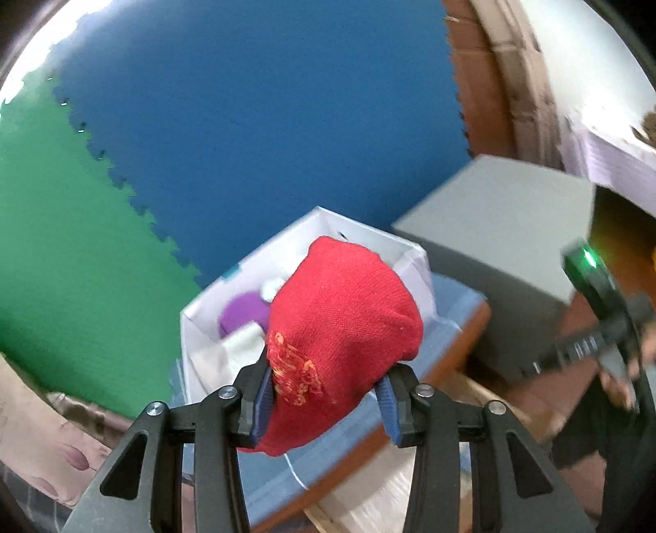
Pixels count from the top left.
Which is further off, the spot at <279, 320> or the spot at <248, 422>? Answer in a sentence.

The spot at <279, 320>, it's more distant.

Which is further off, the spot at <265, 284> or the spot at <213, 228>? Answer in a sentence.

The spot at <213, 228>, it's more distant.

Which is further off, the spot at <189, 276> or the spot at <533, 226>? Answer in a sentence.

The spot at <189, 276>, it's more distant.

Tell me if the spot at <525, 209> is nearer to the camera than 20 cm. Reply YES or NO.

NO

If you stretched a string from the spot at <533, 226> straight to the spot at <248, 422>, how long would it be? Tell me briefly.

Looks like 56.3 cm.

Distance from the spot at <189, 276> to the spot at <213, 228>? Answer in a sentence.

That's roughly 12.3 cm.

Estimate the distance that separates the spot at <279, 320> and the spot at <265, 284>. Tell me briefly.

Just about 31.9 cm.

